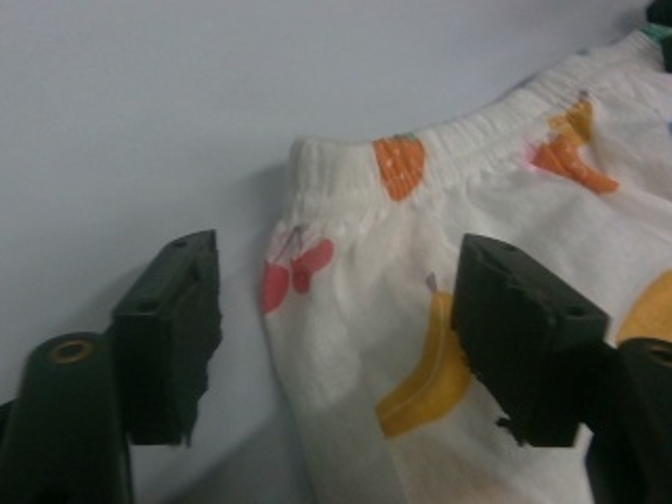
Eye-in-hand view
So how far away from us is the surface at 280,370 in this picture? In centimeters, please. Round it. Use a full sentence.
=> From where the picture was taken, the surface at 280,370 is about 10 centimeters away.
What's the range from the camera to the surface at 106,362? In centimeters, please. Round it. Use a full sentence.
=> From the viewpoint of this photo, the surface at 106,362 is 6 centimeters away.
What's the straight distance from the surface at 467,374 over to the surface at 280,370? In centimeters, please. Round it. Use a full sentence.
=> The actual distance between the surface at 467,374 and the surface at 280,370 is close to 4 centimeters.
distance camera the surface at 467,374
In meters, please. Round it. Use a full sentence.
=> In this image, the depth of the surface at 467,374 is roughly 0.11 meters.
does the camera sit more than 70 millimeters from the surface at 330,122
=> yep
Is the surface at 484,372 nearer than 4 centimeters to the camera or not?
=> nope
